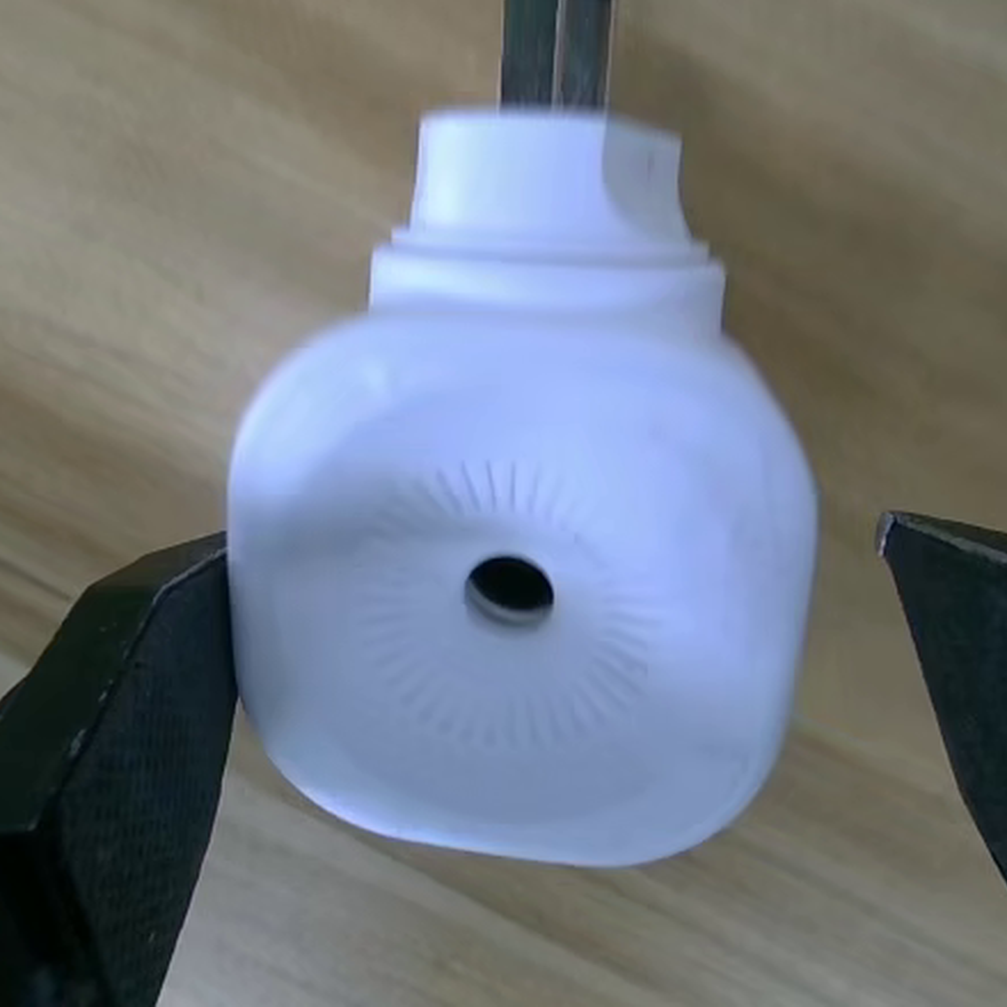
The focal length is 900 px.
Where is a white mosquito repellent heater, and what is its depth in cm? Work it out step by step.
Pixel: (525, 504)
Endpoints: (276, 371), (791, 435)
Size in pixels = √((791 - 276)² + (435 - 371)²) = 519 px
True size ≈ 4.8 cm
Depth = focal length · true size / size in pixels = 900 · 4.8 / 519 = 8.3 cm
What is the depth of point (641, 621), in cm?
8.2
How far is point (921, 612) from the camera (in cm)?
9.5
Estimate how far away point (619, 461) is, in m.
0.08
